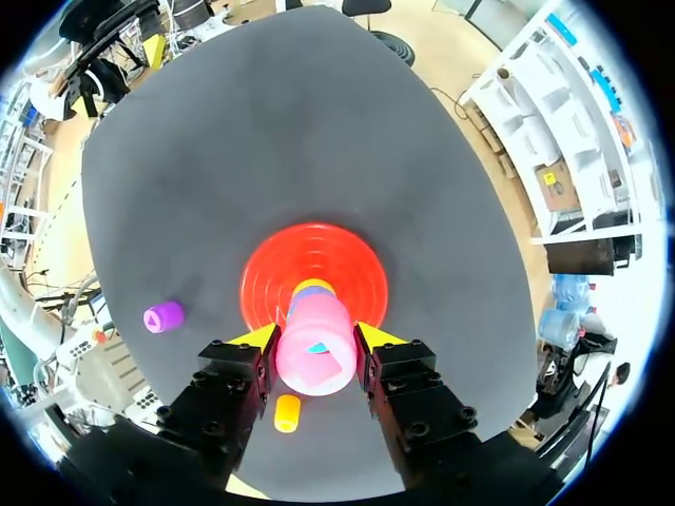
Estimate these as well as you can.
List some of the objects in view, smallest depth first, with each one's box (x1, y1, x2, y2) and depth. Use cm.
1. purple plastic cap: [143, 300, 185, 334]; 21.8 cm
2. yellow plastic cap: [274, 394, 301, 433]; 23.0 cm
3. red plate: [239, 222, 388, 330]; 24.0 cm
4. cardboard box: [498, 153, 518, 179]; 101.6 cm
5. cardboard box: [481, 126, 504, 154]; 102.8 cm
6. cardboard box: [464, 101, 489, 132]; 104.4 cm

